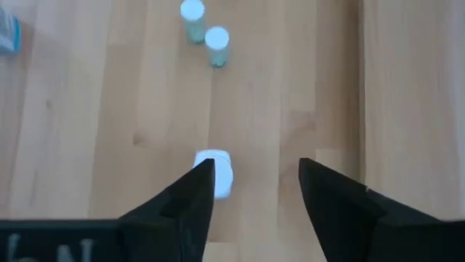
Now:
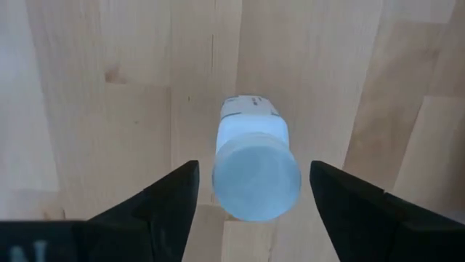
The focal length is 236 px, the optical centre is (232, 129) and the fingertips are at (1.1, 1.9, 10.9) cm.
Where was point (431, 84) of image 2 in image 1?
[317, 142]
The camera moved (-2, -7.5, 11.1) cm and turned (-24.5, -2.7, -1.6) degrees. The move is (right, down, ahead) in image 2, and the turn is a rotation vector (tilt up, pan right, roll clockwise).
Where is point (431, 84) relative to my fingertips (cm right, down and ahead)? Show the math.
Same point in image 1: (317, 142)
Lens distortion: small
Without the rotation = (317, 142) rotated by (24.5, 2.7, 1.6) degrees = (338, 39)
Disparity in x = 338 - 431 = -93 px
Pixels from centre = 338 - 232 = 106 px
Depth = (focal length * move right - pixels from centre * move ahead) / disparity = (236 * (-2) - 106 * 11.1) / (-93) = (-472 - 1176.6) / (-93) = -1648.6 / (-93) = 17.7 cm
Right of the camera: about 15.1 cm
Down from the camera: about -3.5 cm
Offset = (right, down, depth) - fingertips = (15.1, -3.5, 17.7) - (1.1, 1.9, 10.9) = (14.0, -5.4, 6.8) cm
If I closed now, would that point be between the fingertips? no
